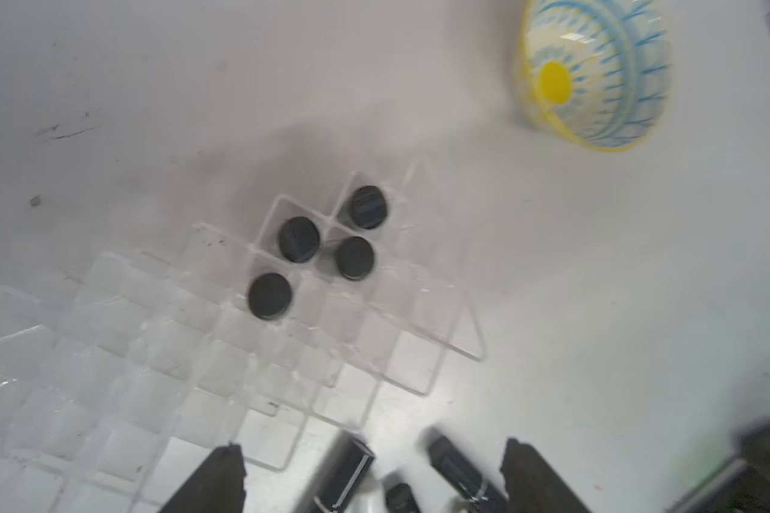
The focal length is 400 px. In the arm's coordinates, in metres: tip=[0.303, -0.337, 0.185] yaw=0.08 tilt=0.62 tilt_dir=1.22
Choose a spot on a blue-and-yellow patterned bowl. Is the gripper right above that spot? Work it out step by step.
Blue-and-yellow patterned bowl: pixel (620, 25)
Going straight down, the gripper lands at: (279, 333)
Offset right in the image ~ 0.238 m
Offset up in the image ~ 0.208 m
Image right, in the arm's axes = (cos(yaw), sin(yaw)) = (cos(0.08), sin(0.08)) = (0.997, 0.080)
Image up, in the arm's axes = (-sin(yaw), cos(yaw)) = (-0.080, 0.997)
Move = offset right * image right + offset up * image up = 0.238 * (0.997, 0.080) + 0.208 * (-0.080, 0.997) = (0.221, 0.226) m
New position = tip + move = (0.303, -0.337) + (0.221, 0.226) = (0.524, -0.111) m
Distance to move = sqrt(0.221**2 + 0.226**2) = 0.316 m
Lined up (within 0.02 m)? 0.316 >= 0.02, so no
